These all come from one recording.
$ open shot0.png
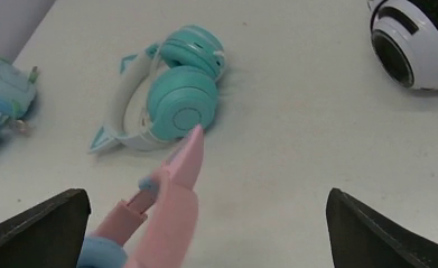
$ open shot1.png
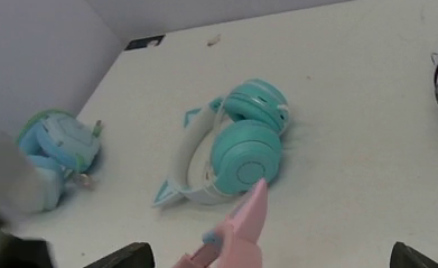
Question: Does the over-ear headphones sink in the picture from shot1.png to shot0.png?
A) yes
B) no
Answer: B) no

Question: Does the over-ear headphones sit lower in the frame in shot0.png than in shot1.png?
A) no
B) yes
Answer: A) no

